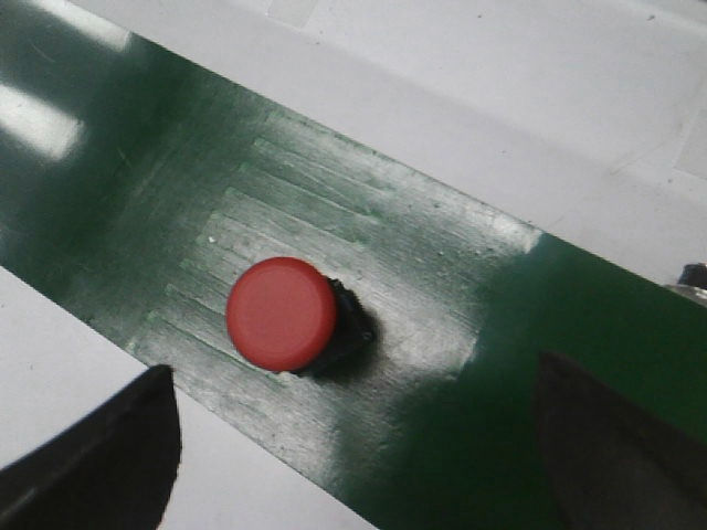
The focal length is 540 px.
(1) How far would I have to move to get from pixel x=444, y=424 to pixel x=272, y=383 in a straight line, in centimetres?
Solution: about 7.8 cm
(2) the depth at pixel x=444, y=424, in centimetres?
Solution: about 23.2 cm
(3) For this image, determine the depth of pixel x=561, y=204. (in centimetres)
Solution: about 31.5 cm
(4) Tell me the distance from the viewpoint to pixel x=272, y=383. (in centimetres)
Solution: about 24.8 cm
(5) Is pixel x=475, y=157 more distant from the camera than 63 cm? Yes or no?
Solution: no
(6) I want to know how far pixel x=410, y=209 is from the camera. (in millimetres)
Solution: about 255 mm
